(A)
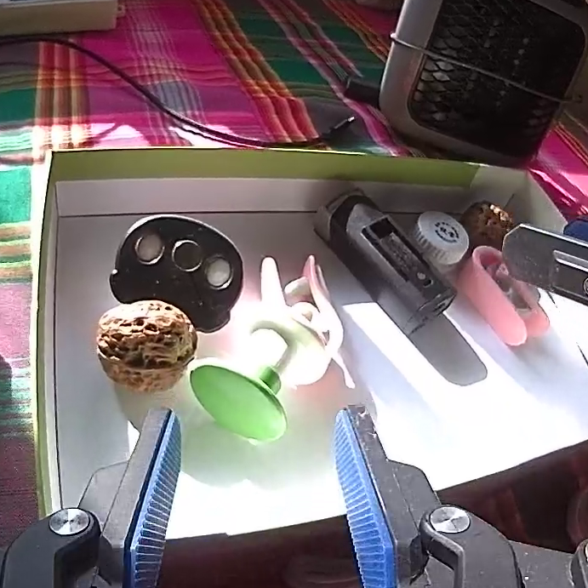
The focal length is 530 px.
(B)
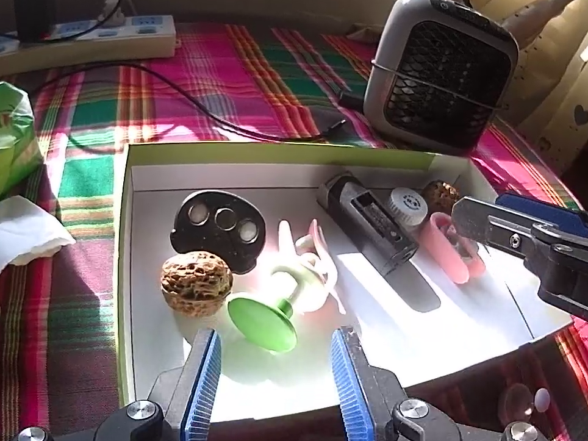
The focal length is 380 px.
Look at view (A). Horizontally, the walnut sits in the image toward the left.
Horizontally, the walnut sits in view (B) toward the left.
